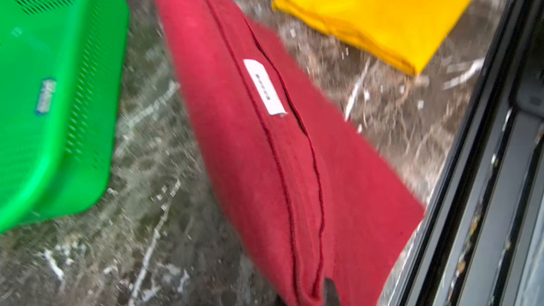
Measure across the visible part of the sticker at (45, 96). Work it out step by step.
Actual size ≈ 5.2 cm
Edge pixels: (42, 114), (50, 78)
Apparent size = √((50 - 42)² + (114 - 78)²) = 37 px
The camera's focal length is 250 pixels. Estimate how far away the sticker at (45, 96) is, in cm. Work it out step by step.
Depth = focal length · actual size / apparent size = 250 · 5.2 / 37 = 35.1 cm
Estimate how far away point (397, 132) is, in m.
0.276
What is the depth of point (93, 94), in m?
0.280
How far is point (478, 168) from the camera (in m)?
0.254
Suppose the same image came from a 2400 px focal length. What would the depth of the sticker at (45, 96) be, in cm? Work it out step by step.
Depth = focal length · actual size / apparent size = 2400 · 5.2 / 37 = 337.3 cm
